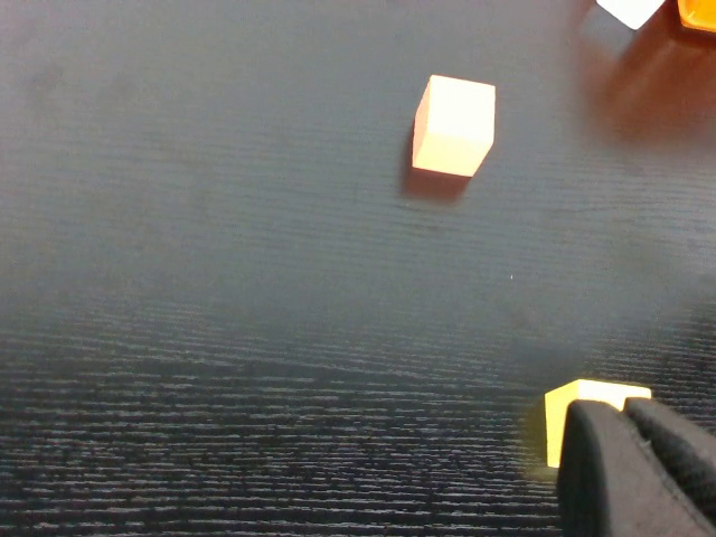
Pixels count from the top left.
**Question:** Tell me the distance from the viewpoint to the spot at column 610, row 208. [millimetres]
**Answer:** 410

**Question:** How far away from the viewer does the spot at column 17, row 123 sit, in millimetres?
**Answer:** 374

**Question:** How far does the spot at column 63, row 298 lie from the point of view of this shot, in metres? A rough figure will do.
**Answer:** 0.34

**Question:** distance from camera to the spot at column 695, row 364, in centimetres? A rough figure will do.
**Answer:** 38

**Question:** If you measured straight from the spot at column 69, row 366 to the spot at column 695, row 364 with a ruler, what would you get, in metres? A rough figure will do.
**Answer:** 0.33

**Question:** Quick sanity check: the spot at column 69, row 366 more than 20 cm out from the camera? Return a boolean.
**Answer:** True

